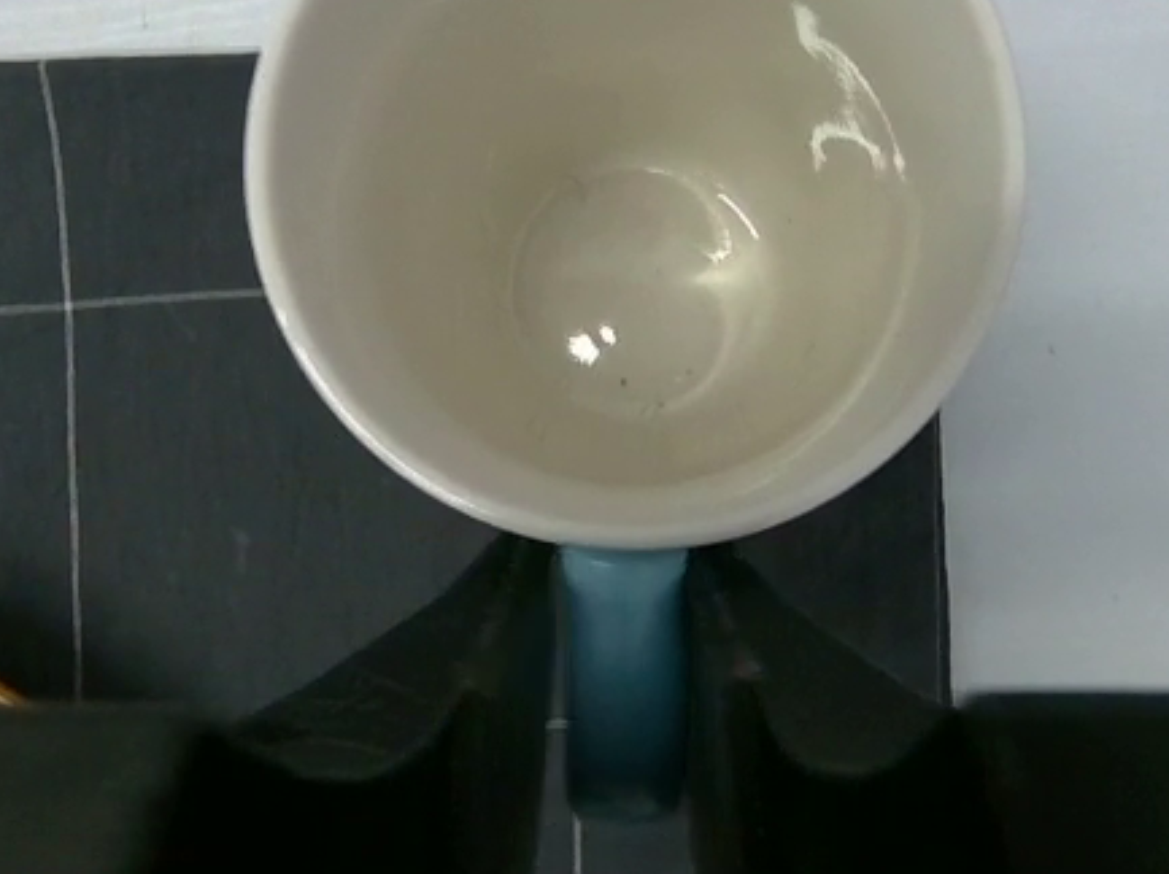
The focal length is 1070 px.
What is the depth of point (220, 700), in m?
0.207
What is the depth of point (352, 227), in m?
0.120
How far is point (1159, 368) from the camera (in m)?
0.214
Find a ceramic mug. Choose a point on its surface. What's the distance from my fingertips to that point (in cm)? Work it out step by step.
Where the fingertips would meet: pixel (612, 536), depth ≈ 14.9 cm
Ceramic mug: pixel (635, 149), depth ≈ 16.3 cm
Forward = object depth - fingertip depth = 16.3 - 14.9 = 1.4 cm
Right of the fingertips ≈ 0.4 cm
Down from the fingertips ≈ -5.7 cm
Total distance = sqrt(forward^2 + right^2 + down^2) = sqrt(1.4^2 + 0.4^2 + (-5.7)^2) = 5.9 cm
